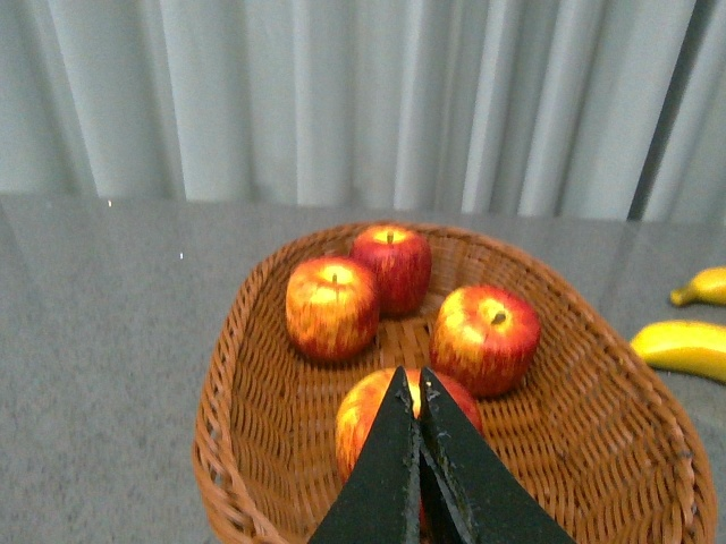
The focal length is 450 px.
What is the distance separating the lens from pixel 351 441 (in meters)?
0.21

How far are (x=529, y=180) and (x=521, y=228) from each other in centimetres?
8.2

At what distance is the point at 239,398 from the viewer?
23.8 cm

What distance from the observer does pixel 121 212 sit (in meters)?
0.63

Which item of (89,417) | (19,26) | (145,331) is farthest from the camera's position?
(19,26)

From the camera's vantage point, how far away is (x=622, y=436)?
0.23 meters

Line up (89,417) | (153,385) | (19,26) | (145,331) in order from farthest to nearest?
1. (19,26)
2. (145,331)
3. (153,385)
4. (89,417)

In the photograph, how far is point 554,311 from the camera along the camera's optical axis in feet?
1.06

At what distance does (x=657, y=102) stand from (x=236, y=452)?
0.64 meters

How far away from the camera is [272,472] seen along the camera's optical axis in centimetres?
22.8

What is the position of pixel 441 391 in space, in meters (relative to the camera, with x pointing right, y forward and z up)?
(0.015, 0.088, -0.022)

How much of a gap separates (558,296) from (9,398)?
1.296 feet

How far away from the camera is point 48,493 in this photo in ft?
0.82

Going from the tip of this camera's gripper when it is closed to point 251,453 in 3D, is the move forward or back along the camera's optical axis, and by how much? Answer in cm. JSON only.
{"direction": "forward", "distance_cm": 11.7}

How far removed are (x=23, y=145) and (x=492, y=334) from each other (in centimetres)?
71.7

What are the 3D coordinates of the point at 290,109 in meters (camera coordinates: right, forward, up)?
(-0.098, 0.614, 0.231)

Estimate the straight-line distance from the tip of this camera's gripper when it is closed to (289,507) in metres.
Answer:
0.16

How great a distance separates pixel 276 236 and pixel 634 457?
0.44 metres

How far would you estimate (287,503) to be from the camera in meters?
0.22

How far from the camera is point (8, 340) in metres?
0.37

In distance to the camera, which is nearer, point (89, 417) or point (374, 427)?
point (374, 427)

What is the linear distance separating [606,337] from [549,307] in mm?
58

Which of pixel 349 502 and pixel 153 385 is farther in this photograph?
pixel 153 385

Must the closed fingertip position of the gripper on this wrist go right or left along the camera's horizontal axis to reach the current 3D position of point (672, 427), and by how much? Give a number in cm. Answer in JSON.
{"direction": "right", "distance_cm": 13.6}

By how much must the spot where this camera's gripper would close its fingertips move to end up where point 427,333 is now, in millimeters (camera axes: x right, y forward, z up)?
(44, 269, -24)

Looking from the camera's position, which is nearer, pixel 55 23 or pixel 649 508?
pixel 649 508

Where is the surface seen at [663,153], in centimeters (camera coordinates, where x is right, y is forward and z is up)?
(41.6, 62.2, 17.4)
